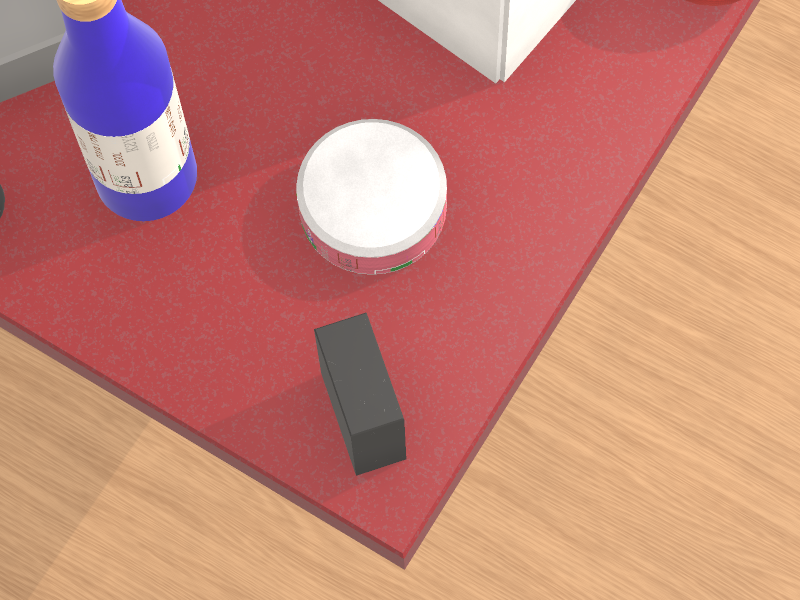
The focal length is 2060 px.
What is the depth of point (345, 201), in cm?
115.4
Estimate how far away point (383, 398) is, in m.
1.071
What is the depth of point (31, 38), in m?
1.230
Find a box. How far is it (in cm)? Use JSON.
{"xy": [361, 393], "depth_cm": 107.2}
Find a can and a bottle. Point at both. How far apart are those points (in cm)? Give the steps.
Can: at (372, 196), depth ≈ 115.5 cm
Bottle: at (124, 109), depth ≈ 105.8 cm
Offset across the image ≈ 13.2 cm
Depth offset = 115.5 − 105.8 = 9.7 cm
Straight-line distance = √(offset across the image² + depth offset²) = √(13.2² + 9.7²) = 16.4 cm
